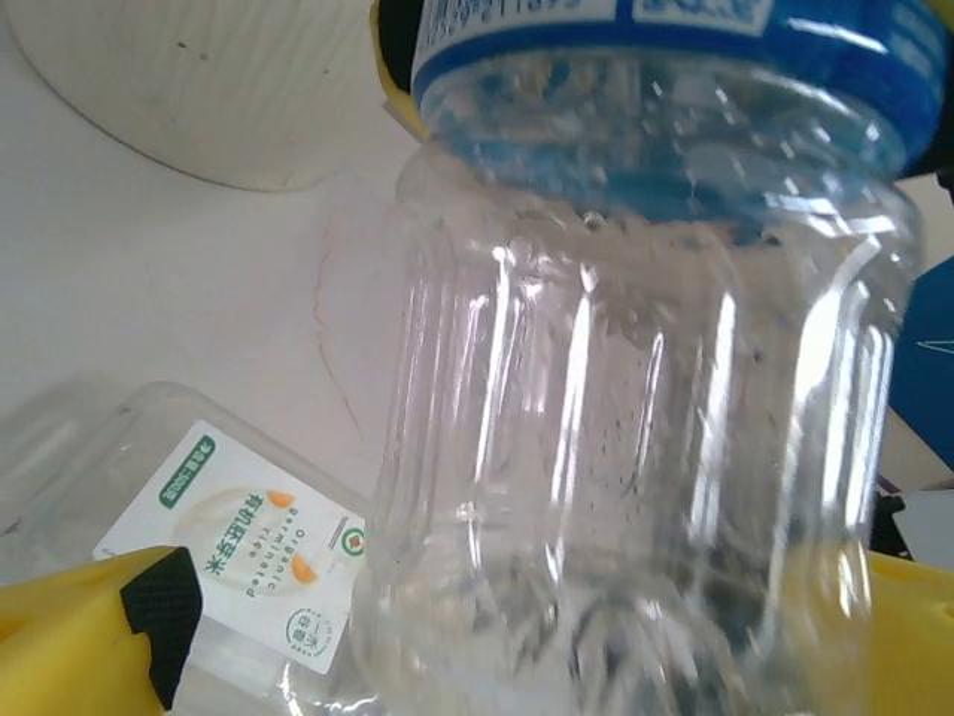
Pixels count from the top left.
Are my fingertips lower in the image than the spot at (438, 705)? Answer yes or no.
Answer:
no
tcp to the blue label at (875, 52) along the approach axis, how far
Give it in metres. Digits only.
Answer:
0.006
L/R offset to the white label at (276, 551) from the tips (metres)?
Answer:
left: 0.076
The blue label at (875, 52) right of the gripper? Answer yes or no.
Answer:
yes
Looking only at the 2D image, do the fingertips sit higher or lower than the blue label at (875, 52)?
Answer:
lower
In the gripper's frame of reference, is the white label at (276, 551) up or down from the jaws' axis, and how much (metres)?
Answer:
down: 0.085
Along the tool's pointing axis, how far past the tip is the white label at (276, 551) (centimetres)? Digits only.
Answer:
9.2
